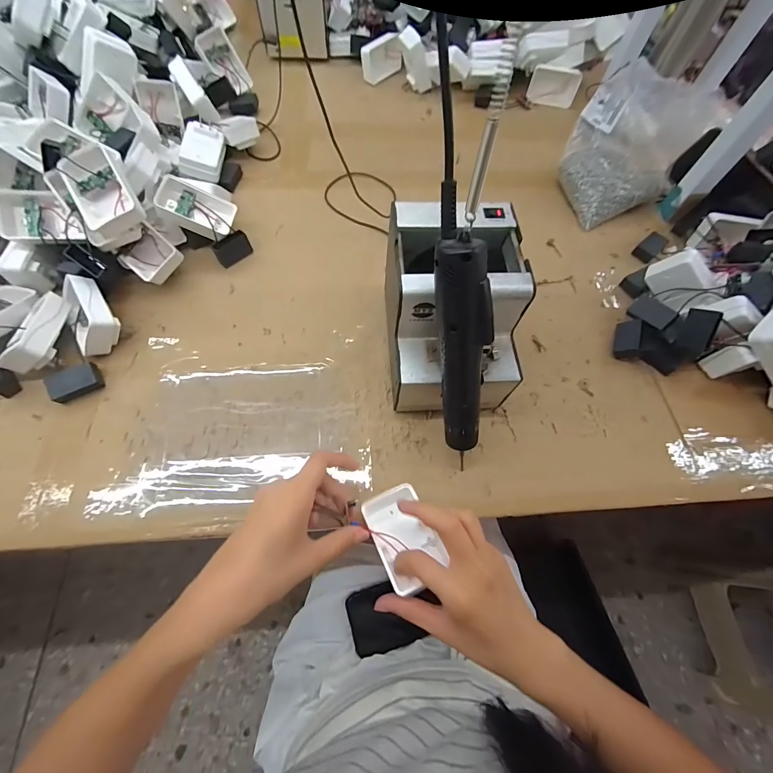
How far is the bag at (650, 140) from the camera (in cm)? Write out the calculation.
Opposite edges: (705, 89), (580, 228)
Real size: about 28.8 cm
Size in pixels = sqrt((705 - 580)^2 + (228 - 89)^2) = 187 px
Focal length: about 360 px
Depth = focal length * real size / size in pixels = 360 * 28.8 / 187 = 55.4 cm
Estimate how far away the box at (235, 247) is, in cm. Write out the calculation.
Opposite edges: (216, 258), (248, 239)
Real size: about 5.2 cm
Size in pixels = sqrt((248 - 216)^2 + (258 - 239)^2) = 37 px
Depth = focal length * real size / size in pixels = 360 * 5.2 / 37 = 50.6 cm
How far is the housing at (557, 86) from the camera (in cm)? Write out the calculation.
Opposite edges: (529, 81), (579, 89)
Real size: about 9.8 cm
Size in pixels = sqrt((579 - 529)^2 + (89 - 81)^2) = 51 px
Depth = focal length * real size / size in pixels = 360 * 9.8 / 51 = 69.2 cm
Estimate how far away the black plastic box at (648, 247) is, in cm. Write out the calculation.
Opposite edges: (638, 260), (663, 235)
Real size: about 5.3 cm
Size in pixels = sqrt((663 - 638)^2 + (260 - 235)^2) = 35 px
Depth = focal length * real size / size in pixels = 360 * 5.3 / 35 = 54.5 cm
